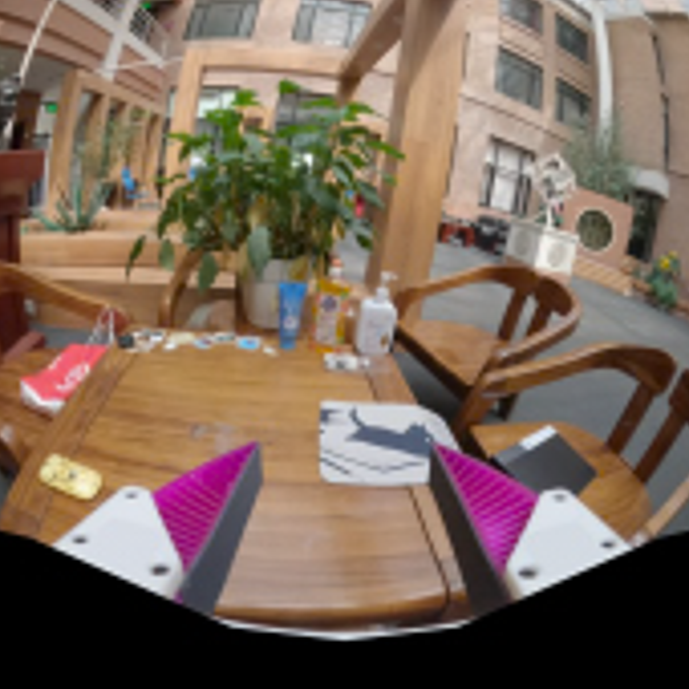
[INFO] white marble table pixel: Not in frame.
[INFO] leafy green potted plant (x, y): (277,172)
